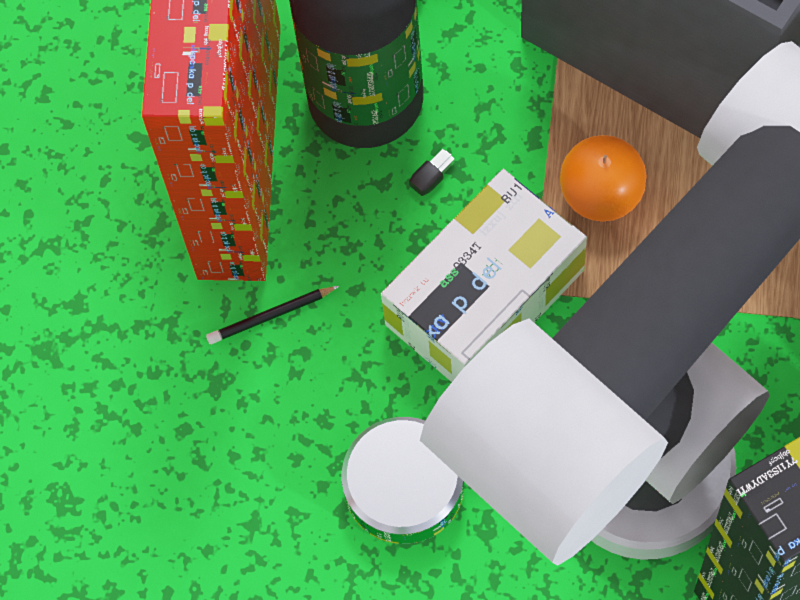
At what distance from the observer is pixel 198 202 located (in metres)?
1.596

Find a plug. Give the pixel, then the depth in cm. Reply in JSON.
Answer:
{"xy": [431, 173], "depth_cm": 174.1}

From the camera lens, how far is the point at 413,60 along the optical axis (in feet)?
5.526

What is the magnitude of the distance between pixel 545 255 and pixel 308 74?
215mm

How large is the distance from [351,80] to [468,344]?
0.668 ft

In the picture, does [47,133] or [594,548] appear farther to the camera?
[47,133]

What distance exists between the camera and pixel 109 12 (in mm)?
1816

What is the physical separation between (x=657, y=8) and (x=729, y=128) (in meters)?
0.151

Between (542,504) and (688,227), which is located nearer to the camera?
(542,504)

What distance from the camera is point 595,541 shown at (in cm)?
164.1

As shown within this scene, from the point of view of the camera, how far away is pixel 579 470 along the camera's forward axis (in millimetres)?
1269

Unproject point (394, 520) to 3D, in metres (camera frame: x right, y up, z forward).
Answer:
(-0.004, -0.152, 1.627)

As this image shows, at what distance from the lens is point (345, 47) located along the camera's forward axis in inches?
63.41

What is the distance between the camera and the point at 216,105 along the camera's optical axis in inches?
57.84

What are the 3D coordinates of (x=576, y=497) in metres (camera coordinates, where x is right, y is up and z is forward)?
(0.095, -0.106, 1.269)

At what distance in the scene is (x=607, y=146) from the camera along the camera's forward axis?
169.5cm

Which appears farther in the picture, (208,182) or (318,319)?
(318,319)

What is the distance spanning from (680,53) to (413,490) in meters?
0.359
